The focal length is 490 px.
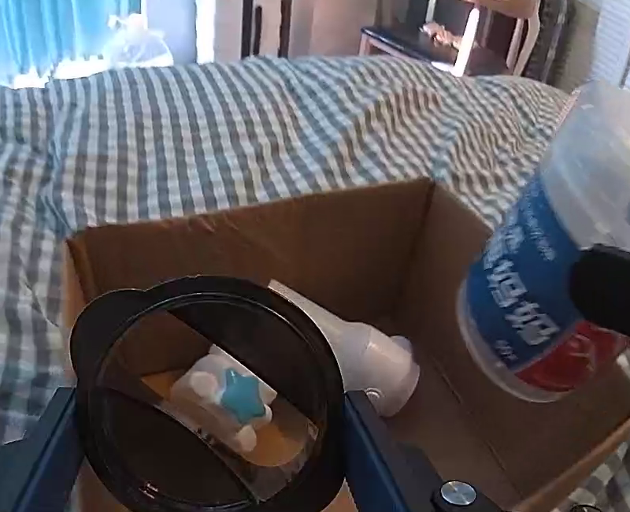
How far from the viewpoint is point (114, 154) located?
410mm

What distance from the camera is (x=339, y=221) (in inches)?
10.88

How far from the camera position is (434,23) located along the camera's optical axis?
1.856m

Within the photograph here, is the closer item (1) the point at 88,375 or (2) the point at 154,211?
(1) the point at 88,375

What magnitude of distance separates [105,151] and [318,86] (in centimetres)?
26.9

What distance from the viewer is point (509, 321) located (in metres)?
0.137

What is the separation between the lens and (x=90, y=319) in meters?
0.103

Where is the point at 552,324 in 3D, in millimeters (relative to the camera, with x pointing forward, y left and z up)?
(125, -68, -18)

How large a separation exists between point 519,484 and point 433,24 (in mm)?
1856

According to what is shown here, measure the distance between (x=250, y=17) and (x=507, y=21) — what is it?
1.070 m

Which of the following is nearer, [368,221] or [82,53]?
[368,221]

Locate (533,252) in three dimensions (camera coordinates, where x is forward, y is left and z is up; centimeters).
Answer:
(12.4, -6.1, 0.1)

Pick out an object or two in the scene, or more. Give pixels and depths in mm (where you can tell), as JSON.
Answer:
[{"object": "open cardboard box", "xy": [505, 445], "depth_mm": 260}, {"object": "dark see-through round lid", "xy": [209, 406]}, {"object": "white bottle", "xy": [375, 358], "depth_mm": 258}, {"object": "blue label", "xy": [528, 303], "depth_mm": 129}]

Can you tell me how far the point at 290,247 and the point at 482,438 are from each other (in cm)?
16.8

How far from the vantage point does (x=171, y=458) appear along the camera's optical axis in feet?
0.336

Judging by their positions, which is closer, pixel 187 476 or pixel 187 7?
pixel 187 476

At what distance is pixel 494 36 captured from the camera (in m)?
1.843

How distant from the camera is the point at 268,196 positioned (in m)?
0.410
